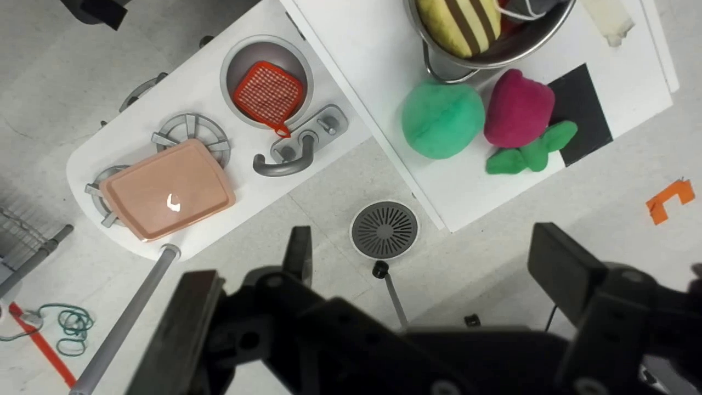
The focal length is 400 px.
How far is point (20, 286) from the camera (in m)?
1.276
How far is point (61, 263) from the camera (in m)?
1.352
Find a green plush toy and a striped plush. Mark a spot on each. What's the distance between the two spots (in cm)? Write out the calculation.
Green plush toy: at (443, 120), depth ≈ 31.5 cm
Striped plush: at (460, 24), depth ≈ 29.1 cm
Difference across the image ≈ 6.5 cm
Depth difference = 31.5 - 29.1 = 2.4 cm
Distance = √(difference across the image² + depth difference²) = √(6.5² + 2.4²) = 6.9 cm
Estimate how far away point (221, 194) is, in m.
0.770
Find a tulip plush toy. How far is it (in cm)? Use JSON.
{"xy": [519, 110], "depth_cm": 33.0}
